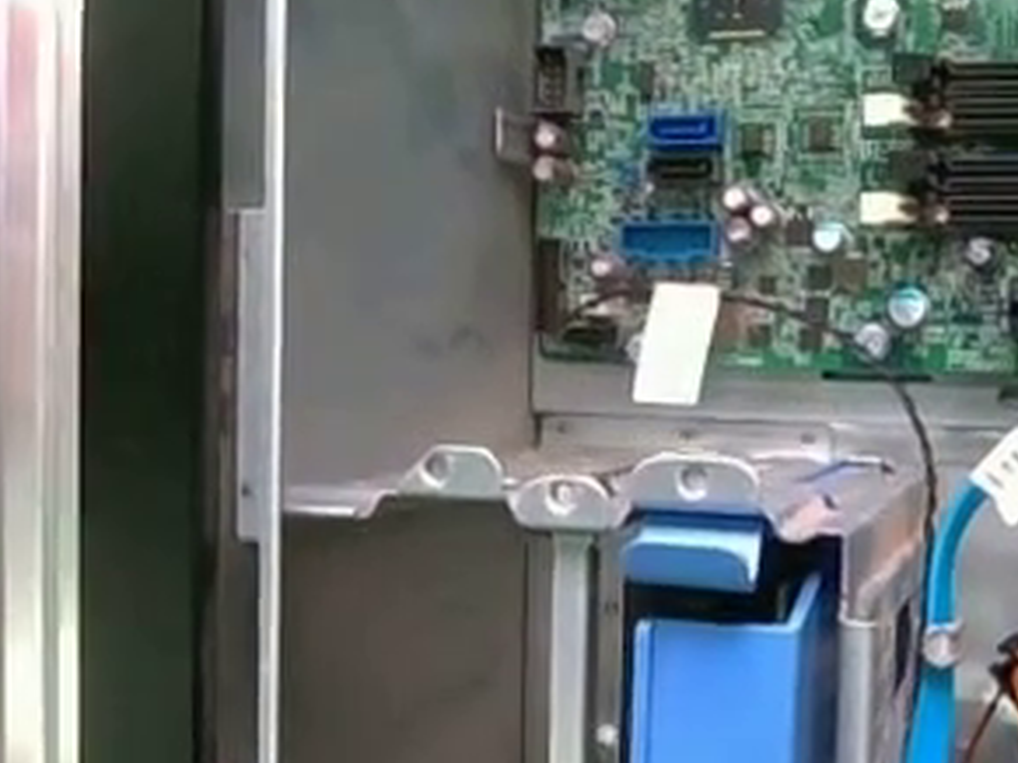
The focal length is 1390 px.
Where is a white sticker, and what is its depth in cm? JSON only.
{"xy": [680, 316], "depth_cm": 26.8}
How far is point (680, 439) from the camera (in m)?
0.336
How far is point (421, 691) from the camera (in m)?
0.290
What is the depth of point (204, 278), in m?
0.183
